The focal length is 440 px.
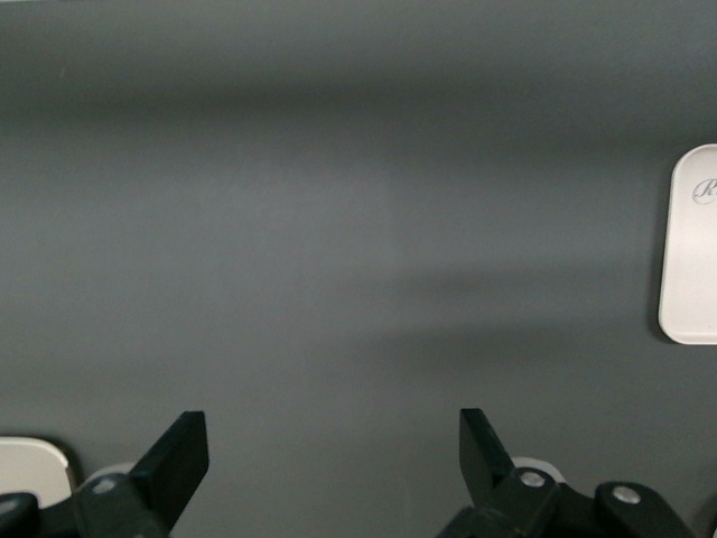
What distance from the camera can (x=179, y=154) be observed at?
18.86 inches

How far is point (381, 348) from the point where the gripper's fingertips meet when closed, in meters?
0.345

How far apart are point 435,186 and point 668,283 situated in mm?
286

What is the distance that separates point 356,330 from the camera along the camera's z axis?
1.654 feet

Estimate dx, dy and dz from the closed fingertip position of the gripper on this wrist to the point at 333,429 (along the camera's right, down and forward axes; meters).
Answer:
(-0.024, 0.126, 0.358)

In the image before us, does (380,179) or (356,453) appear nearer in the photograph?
(380,179)

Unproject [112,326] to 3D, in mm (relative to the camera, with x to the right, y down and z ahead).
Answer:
(-294, 62, 508)

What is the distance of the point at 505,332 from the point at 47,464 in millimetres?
553

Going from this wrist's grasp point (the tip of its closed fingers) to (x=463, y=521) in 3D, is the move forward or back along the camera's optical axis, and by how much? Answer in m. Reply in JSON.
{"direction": "back", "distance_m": 0.079}

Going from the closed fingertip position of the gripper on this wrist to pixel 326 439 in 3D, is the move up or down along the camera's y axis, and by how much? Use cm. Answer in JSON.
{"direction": "down", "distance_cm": 13.9}

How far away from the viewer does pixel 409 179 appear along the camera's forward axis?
47.9cm

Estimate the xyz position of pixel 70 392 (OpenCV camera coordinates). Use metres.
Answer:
(-0.353, 0.144, 0.520)

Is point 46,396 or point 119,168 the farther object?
point 46,396

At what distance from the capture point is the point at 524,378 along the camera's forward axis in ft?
1.669

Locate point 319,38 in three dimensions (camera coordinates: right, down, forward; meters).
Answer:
(-0.045, -0.251, 0.460)

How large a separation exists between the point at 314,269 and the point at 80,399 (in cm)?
32.9

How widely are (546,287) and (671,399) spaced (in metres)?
0.207

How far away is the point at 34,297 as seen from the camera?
505 mm

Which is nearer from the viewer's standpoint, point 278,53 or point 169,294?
point 278,53

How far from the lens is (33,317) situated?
50.8cm

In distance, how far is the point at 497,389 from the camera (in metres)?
0.511

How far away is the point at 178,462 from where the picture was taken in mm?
129

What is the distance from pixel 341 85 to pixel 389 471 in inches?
17.78

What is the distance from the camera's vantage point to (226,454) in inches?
20.81

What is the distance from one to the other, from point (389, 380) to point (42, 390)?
0.420 m
